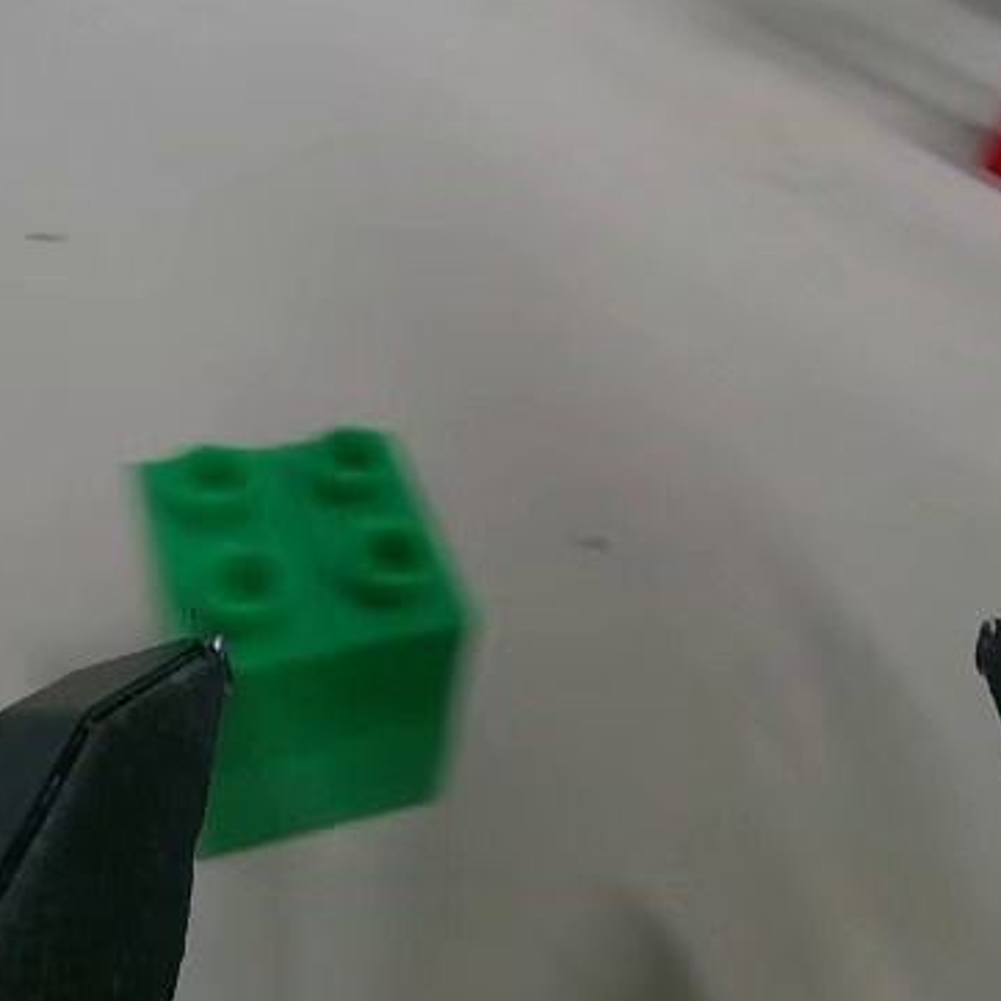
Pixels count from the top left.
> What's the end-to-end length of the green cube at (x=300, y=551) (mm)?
Probably 47 millimeters.
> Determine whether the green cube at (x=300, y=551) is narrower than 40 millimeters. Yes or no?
Yes.
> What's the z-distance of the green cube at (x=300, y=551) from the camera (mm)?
Depth: 124 millimeters.
